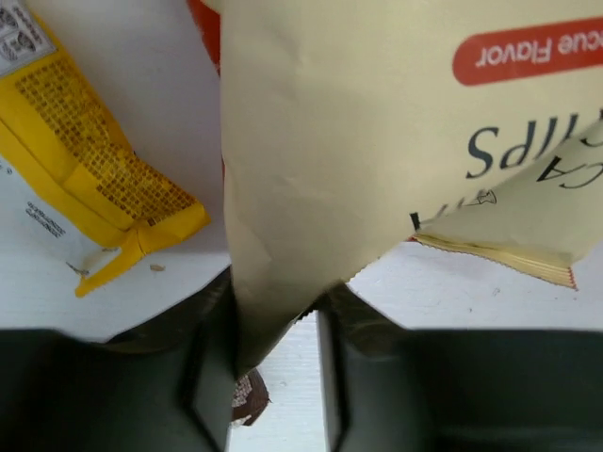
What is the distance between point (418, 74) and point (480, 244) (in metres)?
0.098

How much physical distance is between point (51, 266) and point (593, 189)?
0.684ft

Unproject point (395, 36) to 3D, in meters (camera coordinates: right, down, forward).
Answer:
(0.018, -0.034, 0.064)

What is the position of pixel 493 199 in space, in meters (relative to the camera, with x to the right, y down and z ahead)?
(0.066, -0.010, 0.121)

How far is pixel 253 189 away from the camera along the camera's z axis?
0.276 ft

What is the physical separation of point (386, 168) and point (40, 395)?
0.067m

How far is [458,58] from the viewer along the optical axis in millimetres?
67

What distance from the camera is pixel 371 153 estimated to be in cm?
7.5

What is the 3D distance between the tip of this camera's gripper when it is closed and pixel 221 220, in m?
0.044

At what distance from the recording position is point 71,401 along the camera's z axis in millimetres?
31

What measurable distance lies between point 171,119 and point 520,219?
139 millimetres

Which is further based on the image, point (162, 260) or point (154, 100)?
point (162, 260)

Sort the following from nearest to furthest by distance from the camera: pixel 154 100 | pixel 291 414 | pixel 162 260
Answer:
pixel 154 100
pixel 162 260
pixel 291 414

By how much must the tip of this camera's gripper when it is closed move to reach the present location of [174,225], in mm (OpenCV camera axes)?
(-44, -18, 3)

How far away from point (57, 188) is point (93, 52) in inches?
2.14

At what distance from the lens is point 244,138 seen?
0.079 m

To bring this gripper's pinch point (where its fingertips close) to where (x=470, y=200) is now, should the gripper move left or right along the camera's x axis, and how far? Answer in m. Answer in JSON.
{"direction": "right", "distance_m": 0.048}

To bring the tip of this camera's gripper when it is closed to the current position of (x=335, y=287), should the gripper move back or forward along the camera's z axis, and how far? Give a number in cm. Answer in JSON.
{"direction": "back", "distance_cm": 4.5}

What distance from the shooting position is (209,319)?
0.286 feet

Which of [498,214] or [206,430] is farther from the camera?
[498,214]

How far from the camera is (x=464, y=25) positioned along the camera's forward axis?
6.4 centimetres

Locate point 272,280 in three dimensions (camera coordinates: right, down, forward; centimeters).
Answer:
(-0.6, 1.3, 9.7)

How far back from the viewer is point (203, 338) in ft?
0.248

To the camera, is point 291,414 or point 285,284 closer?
point 285,284

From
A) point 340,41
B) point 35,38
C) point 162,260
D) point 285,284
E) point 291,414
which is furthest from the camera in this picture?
point 291,414

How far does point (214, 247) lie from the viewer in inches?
7.06

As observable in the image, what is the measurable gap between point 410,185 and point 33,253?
165 millimetres
